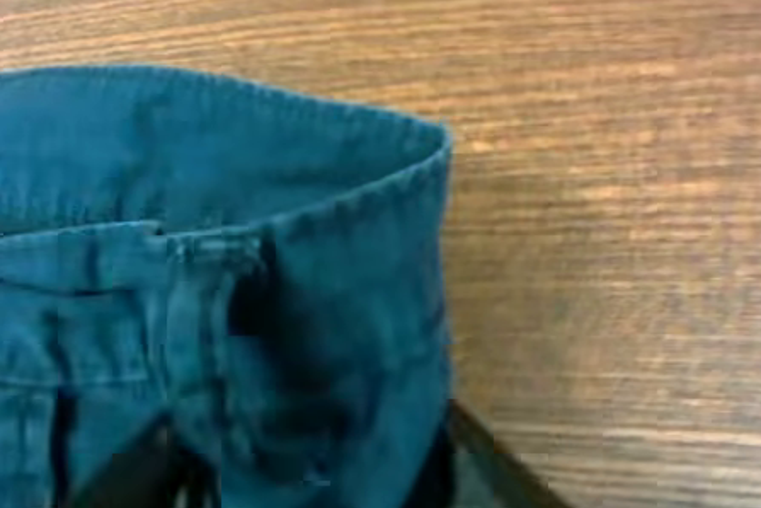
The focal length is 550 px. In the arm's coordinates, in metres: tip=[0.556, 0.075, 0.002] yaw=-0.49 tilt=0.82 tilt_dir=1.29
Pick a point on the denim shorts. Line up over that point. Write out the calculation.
Denim shorts: pixel (138, 251)
Going straight down, the gripper lands at: (327, 416)
Gap right in the picture ≈ -0.044 m
Gap up in the picture ≈ 0.034 m
Picture right, in the arm's axes = (cos(yaw), sin(yaw)) = (cos(-0.49), sin(-0.49)) = (0.882, -0.471)
Picture up, in the arm's axes = (-sin(yaw), cos(yaw)) = (0.471, 0.882)
Move = gap right * picture right + gap up * picture up = -0.044 * (0.882, -0.471) + 0.034 * (0.471, 0.882) = (-0.023, 0.051) m
Target = tip + move = (0.556, 0.075) + (-0.023, 0.051) = (0.533, 0.126) m
Distance to move = sqrt((-0.023)^2 + 0.051^2) = 0.056 m
Lined up already (within 0.02 m)? 0.056 >= 0.02, so no
